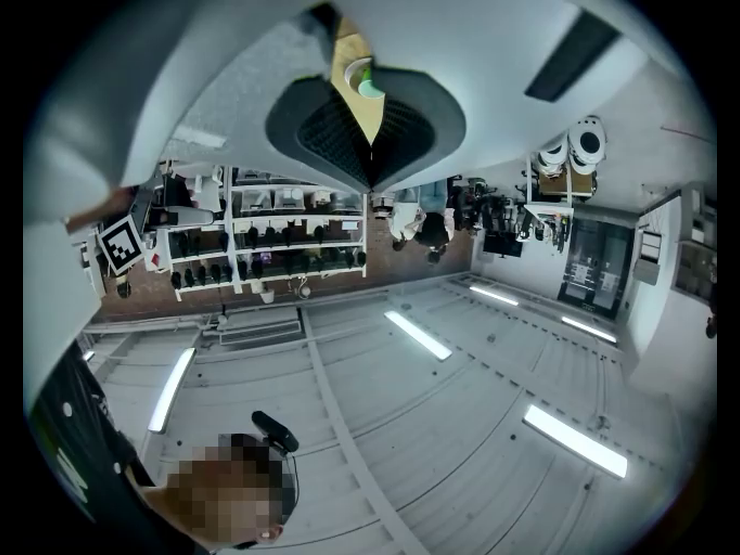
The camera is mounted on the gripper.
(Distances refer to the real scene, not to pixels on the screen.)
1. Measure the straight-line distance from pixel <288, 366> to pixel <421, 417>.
~1.73 m
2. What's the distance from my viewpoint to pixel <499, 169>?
~2.12 m
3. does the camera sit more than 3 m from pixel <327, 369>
no
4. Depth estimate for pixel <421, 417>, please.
~1.30 m
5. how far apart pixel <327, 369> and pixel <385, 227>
~2.94 m
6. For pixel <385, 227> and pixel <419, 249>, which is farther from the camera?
pixel <419, 249>
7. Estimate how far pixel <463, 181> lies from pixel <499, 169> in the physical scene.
~0.97 m
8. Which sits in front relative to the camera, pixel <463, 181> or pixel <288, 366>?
pixel <288, 366>
